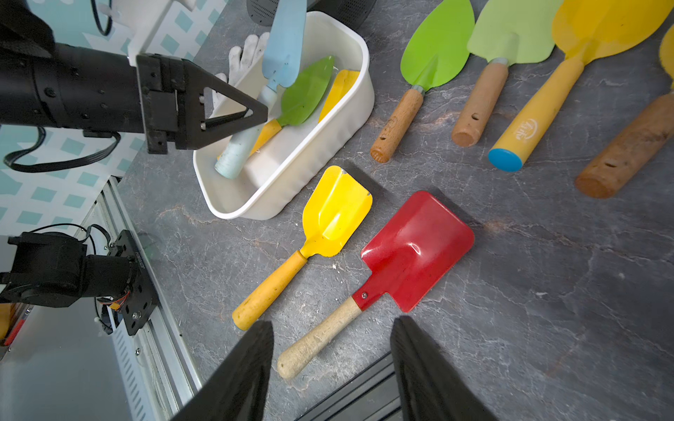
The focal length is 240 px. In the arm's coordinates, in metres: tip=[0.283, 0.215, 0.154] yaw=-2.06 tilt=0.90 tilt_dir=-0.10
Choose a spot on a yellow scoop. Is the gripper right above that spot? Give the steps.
Yellow scoop: pixel (597, 28)
Where the gripper would land: (401, 315)
Offset right in the picture ≈ 0.186 m
Offset up in the picture ≈ 0.218 m
Picture right, in the arm's axes = (cos(yaw), sin(yaw)) = (cos(-2.06), sin(-2.06)) = (-0.470, -0.883)
Picture up, in the arm's axes = (-sin(yaw), cos(yaw)) = (0.883, -0.470)
Move = offset right * picture right + offset up * picture up = 0.186 * (-0.470, -0.883) + 0.218 * (0.883, -0.470) = (0.105, -0.267) m
Goal = tip + move = (0.283, 0.215) + (0.105, -0.267) = (0.388, -0.052) m
Length of the move = sqrt(0.105^2 + (-0.267)^2) = 0.287 m
Lined up (within 0.02 m)? 0.287 >= 0.02, so no
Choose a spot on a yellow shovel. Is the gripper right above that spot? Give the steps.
Yellow shovel: pixel (338, 206)
Where the gripper would land: (401, 315)
Offset right in the picture ≈ -0.059 m
Offset up in the picture ≈ 0.104 m
Picture right, in the arm's axes = (cos(yaw), sin(yaw)) = (cos(-2.06), sin(-2.06)) = (-0.470, -0.883)
Picture up, in the arm's axes = (-sin(yaw), cos(yaw)) = (0.883, -0.470)
Move = offset right * picture right + offset up * picture up = -0.059 * (-0.470, -0.883) + 0.104 * (0.883, -0.470) = (0.120, 0.003) m
Goal = tip + move = (0.283, 0.215) + (0.120, 0.003) = (0.403, 0.218) m
Length of the move = sqrt(0.120^2 + 0.003^2) = 0.120 m
Lined up (within 0.02 m)? 0.120 >= 0.02, so no
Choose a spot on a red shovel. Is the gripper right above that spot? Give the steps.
Red shovel: pixel (424, 239)
Where the gripper would land: (401, 315)
Offset right in the picture ≈ 0.028 m
Offset up in the picture ≈ 0.062 m
Picture right, in the arm's axes = (cos(yaw), sin(yaw)) = (cos(-2.06), sin(-2.06)) = (-0.470, -0.883)
Picture up, in the arm's axes = (-sin(yaw), cos(yaw)) = (0.883, -0.470)
Move = offset right * picture right + offset up * picture up = 0.028 * (-0.470, -0.883) + 0.062 * (0.883, -0.470) = (0.042, -0.054) m
Goal = tip + move = (0.283, 0.215) + (0.042, -0.054) = (0.325, 0.161) m
Length of the move = sqrt(0.042^2 + (-0.054)^2) = 0.068 m
Lined up (within 0.02 m)? 0.068 >= 0.02, so no
